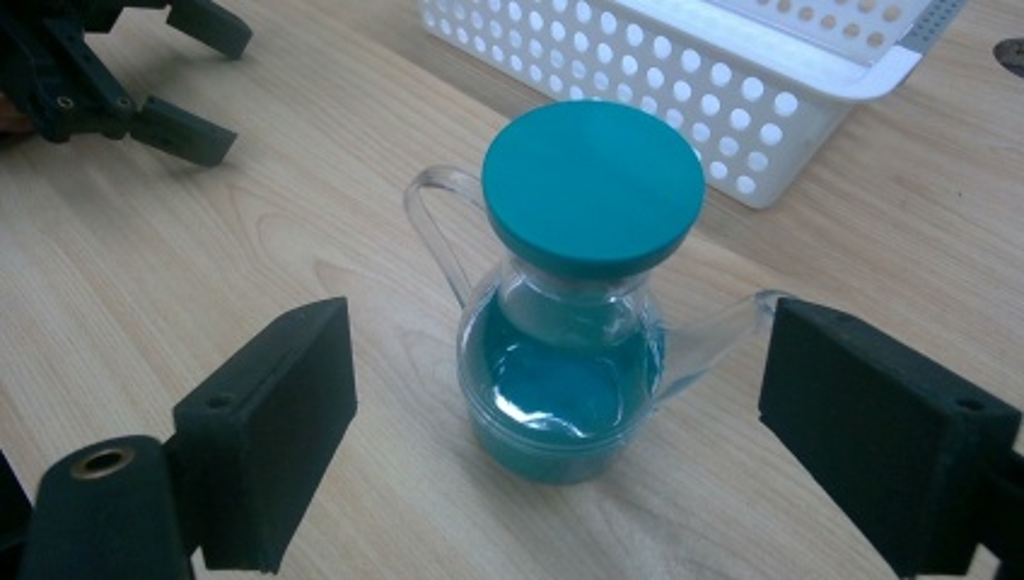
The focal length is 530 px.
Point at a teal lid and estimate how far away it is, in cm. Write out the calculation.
Position in the image: (592, 167)
Endpoints: (484, 189), (704, 189)
Size in the image = 704 − 484 = 220 px
Physical size ≈ 4.2 cm
Distance from the camera = focal length × physical size / size in the image = 530 × 4.2 / 220 = 10.1 cm
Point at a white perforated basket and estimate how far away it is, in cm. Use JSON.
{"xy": [752, 71], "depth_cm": 20.0}
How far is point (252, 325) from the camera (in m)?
0.218
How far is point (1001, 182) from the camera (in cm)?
26.0
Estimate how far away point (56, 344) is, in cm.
21.3
